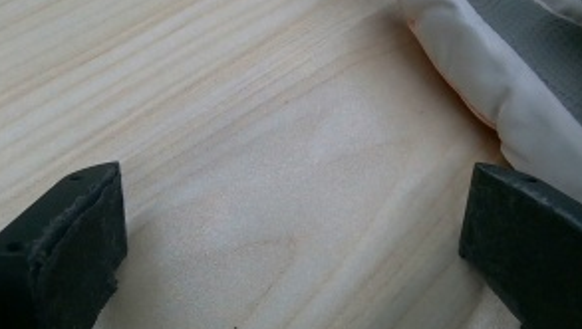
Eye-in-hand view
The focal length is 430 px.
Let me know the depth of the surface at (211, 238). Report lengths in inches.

4.1 in

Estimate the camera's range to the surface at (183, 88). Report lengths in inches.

4.9 in

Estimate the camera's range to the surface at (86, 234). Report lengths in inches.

2.8 in

